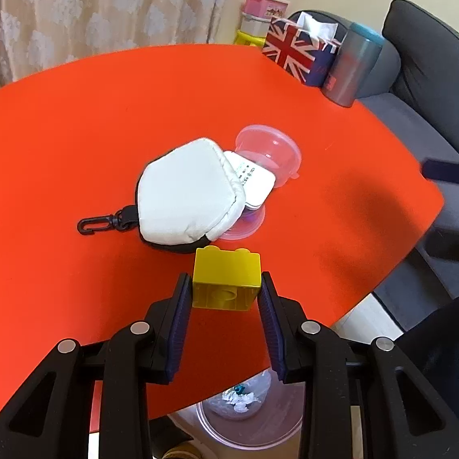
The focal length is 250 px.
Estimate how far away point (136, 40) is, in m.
0.891
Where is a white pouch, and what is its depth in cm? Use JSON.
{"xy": [189, 197], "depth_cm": 16.0}
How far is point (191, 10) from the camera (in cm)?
93.1
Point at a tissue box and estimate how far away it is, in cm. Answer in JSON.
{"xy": [303, 55], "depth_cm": 36.4}
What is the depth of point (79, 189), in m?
0.189
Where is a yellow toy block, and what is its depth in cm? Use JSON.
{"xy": [227, 279], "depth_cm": 11.1}
